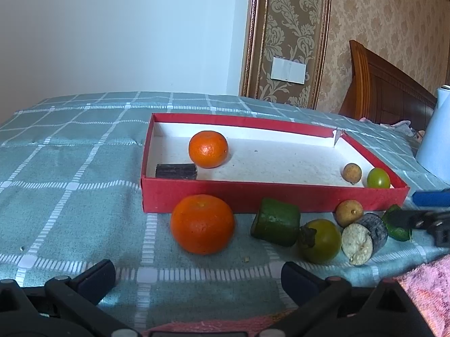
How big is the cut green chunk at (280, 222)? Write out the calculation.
Actual span ≈ 3.4 cm
Opposite edges: (255, 216), (299, 228)
Span in pixels = √((299 - 255)² + (228 - 216)²) = 46 px
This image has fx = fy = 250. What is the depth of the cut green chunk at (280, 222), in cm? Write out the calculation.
Distance from the camera = focal length × actual span / span in pixels = 250 × 3.4 / 46 = 18.5 cm
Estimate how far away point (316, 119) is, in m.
0.569
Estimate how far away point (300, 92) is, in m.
0.916
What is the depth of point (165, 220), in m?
0.200
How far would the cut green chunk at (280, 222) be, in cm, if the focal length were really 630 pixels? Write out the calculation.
Distance from the camera = focal length × actual span / span in pixels = 630 × 3.4 / 46 = 46.6 cm
